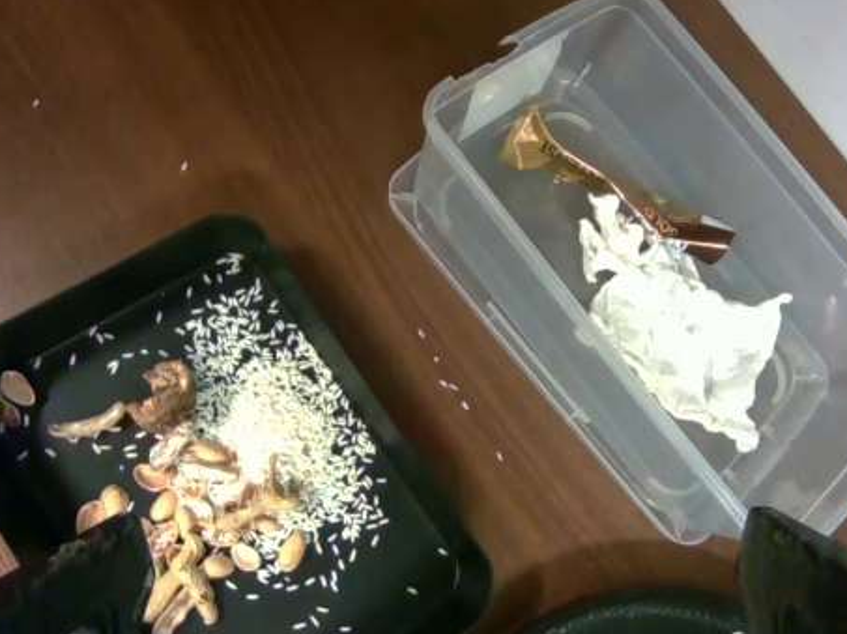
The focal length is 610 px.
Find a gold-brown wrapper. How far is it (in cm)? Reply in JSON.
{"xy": [533, 150], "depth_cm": 42.3}
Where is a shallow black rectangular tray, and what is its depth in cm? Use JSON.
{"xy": [30, 485], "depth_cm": 32.7}
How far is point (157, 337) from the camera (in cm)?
35.9
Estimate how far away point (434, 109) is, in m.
0.32
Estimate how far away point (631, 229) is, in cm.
41.4
